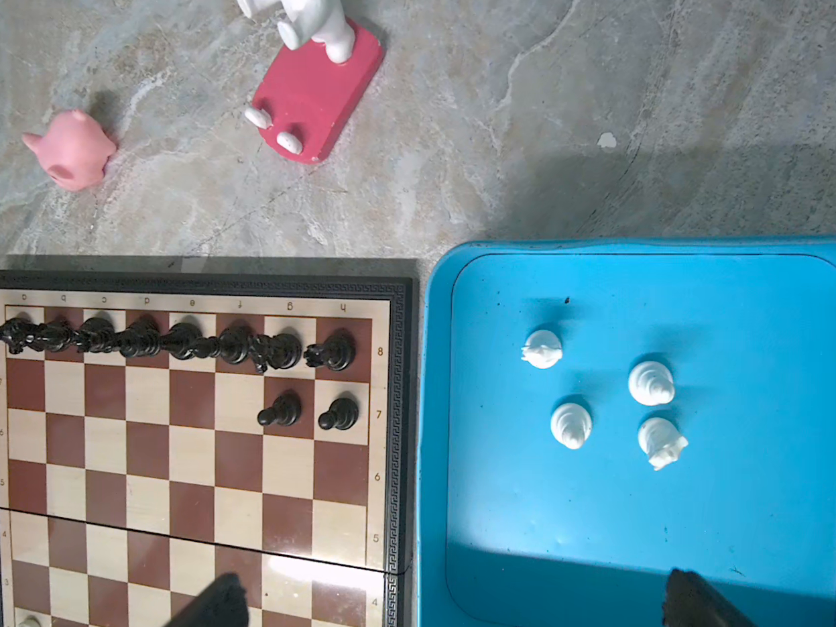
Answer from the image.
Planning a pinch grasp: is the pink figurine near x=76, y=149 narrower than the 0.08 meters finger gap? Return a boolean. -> True
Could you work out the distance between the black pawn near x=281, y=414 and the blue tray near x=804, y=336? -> ~25.1 centimeters.
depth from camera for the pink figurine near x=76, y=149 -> ~26.1 centimeters.
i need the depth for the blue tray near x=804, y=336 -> ~20.5 centimeters.
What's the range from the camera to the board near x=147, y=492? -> ~26.9 centimeters.
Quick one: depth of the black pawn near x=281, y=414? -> ~23.4 centimeters.
